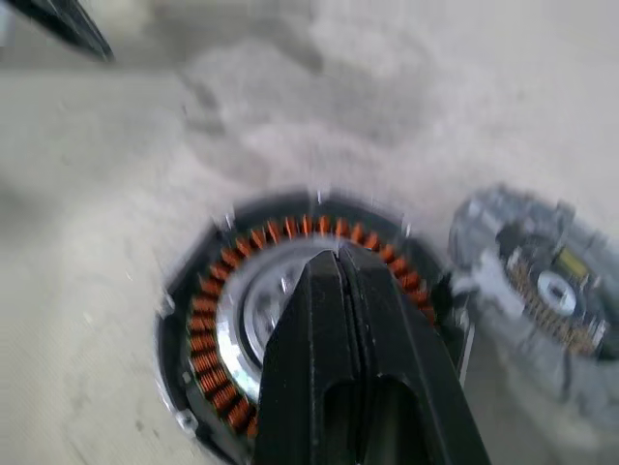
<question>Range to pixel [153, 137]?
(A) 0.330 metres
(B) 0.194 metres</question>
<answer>(B) 0.194 metres</answer>
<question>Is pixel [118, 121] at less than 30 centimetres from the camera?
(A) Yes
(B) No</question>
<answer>(A) Yes</answer>
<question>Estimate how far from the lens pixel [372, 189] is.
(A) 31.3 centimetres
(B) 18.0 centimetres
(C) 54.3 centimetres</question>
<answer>(B) 18.0 centimetres</answer>
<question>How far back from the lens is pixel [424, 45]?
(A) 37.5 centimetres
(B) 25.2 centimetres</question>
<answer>(B) 25.2 centimetres</answer>
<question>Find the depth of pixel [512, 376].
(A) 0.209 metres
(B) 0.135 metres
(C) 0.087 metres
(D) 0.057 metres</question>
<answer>(B) 0.135 metres</answer>
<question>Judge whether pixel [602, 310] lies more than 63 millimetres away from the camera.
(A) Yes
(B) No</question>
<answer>(A) Yes</answer>
